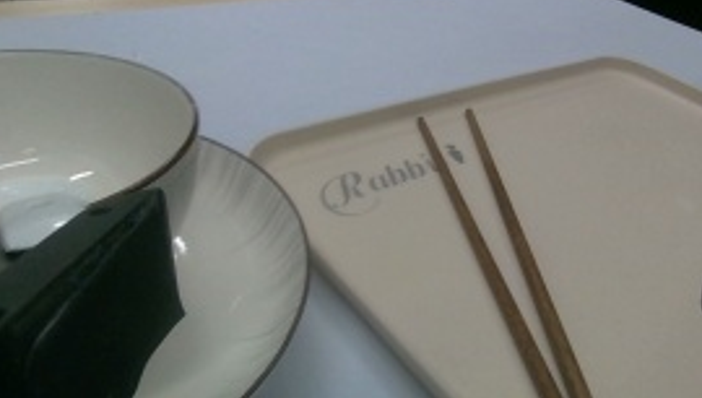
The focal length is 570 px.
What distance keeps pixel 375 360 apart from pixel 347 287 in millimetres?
32

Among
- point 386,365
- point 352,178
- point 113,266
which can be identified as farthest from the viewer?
point 352,178

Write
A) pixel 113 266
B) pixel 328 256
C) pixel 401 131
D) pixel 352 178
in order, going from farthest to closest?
pixel 401 131
pixel 352 178
pixel 328 256
pixel 113 266

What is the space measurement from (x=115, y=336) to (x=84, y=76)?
0.577ft

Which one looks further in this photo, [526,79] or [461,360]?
[526,79]

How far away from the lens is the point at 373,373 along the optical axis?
0.207 meters

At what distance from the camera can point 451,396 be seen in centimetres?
19.2

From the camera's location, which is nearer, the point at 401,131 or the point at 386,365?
the point at 386,365

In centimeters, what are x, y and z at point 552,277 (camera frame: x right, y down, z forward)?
(9.2, 3.6, 25.4)

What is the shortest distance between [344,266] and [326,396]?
62mm

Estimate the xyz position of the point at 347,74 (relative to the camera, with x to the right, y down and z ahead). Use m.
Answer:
(-0.002, -0.090, 0.404)

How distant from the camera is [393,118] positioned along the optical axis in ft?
1.146

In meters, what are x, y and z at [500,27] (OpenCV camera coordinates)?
(0.146, -0.167, 0.534)

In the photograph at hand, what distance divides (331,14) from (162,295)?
44.8cm

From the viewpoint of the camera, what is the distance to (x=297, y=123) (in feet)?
1.116

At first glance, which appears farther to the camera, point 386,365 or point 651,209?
point 651,209

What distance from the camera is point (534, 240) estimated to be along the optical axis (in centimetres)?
27.5

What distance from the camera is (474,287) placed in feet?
0.800

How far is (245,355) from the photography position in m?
0.191

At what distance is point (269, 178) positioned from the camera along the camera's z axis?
23.9cm

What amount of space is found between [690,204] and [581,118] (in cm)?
10.0

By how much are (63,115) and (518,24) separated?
1.473ft

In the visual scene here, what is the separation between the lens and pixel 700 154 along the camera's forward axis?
0.367m
